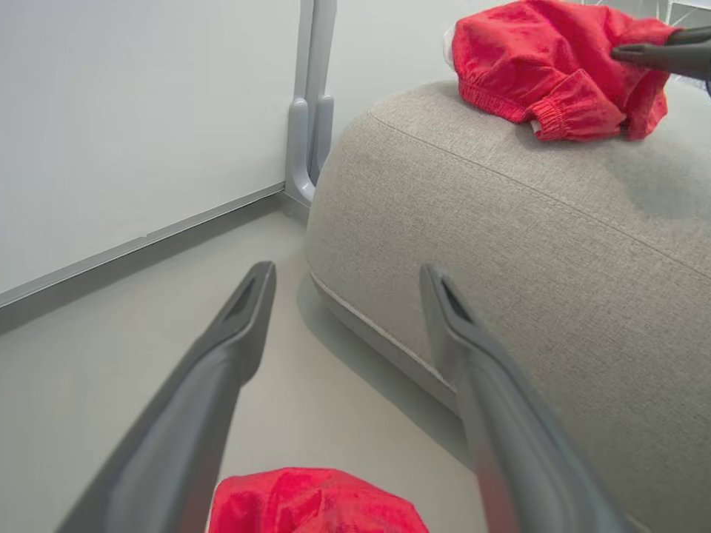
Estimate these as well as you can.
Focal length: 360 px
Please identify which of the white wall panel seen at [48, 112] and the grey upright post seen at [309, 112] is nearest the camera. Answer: The white wall panel is nearer.
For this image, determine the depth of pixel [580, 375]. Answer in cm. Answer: 29.7 centimeters, roughly.
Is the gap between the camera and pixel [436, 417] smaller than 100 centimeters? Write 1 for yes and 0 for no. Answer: 1
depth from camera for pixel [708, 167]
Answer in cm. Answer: The depth is 32.2 centimeters.
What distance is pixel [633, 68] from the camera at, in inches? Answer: Around 11.5 inches.
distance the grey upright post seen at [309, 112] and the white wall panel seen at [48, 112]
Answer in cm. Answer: It comes to 41.8 centimeters.
